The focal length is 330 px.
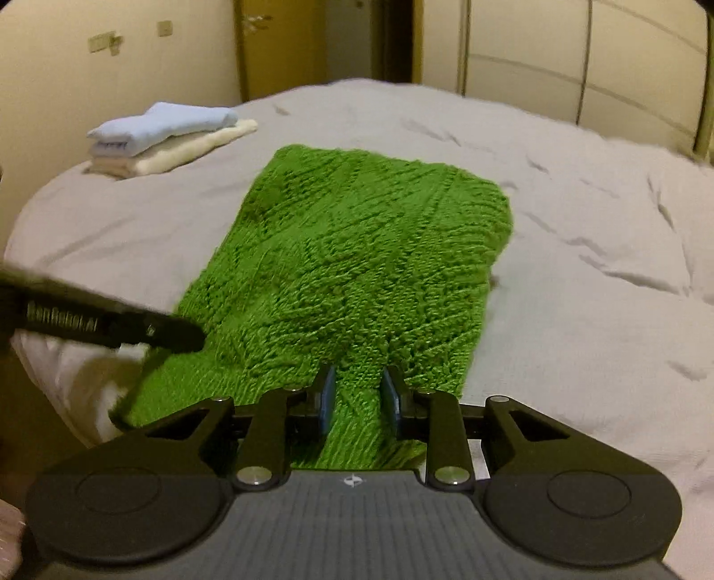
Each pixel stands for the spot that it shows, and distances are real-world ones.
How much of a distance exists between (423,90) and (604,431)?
125.0 cm

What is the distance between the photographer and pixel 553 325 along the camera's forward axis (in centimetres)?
20.6

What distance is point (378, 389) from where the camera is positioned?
138 mm

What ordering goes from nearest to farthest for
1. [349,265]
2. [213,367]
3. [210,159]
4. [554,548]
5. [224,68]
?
[554,548], [213,367], [349,265], [210,159], [224,68]

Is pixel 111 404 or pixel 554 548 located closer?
pixel 554 548

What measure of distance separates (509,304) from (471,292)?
6.7cm

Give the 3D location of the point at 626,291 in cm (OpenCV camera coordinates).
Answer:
(29.2, -1.3, 27.2)

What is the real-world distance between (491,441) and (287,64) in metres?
2.39

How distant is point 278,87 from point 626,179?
2.06 metres

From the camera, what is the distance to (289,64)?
70.34 inches

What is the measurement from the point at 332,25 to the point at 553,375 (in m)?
3.85

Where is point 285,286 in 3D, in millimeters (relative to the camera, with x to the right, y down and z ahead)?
(-37, -9, 175)

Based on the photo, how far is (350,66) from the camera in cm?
287.2

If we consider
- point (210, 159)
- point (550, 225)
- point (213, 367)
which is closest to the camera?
point (213, 367)

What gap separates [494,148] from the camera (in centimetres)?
55.9

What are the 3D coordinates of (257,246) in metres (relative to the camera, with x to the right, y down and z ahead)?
(-0.064, -0.037, 0.211)

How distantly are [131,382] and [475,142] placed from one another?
65.8 cm

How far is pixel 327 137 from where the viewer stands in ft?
1.77

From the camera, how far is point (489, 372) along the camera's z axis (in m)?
0.18

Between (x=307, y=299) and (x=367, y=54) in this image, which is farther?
(x=367, y=54)

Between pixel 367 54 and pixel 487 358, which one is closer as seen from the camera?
pixel 487 358

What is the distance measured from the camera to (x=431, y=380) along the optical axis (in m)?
0.15

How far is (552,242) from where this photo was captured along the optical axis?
1.130 feet
